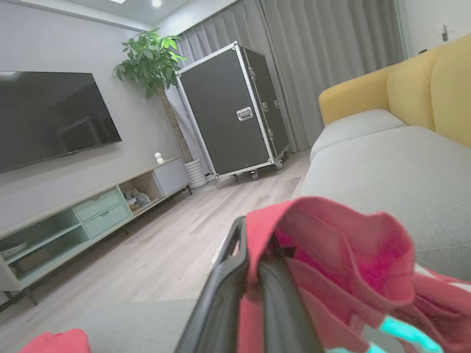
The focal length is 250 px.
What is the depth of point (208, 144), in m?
2.704
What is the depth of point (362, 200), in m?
0.594
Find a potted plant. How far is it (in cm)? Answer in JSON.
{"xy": [149, 68], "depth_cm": 285.7}
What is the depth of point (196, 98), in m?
2.536
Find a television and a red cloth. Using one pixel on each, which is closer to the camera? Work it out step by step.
Television: at (31, 114), depth ≈ 191.7 cm
Red cloth: at (59, 350), depth ≈ 35.9 cm
Depths: 35.9 < 191.7
Closer: red cloth
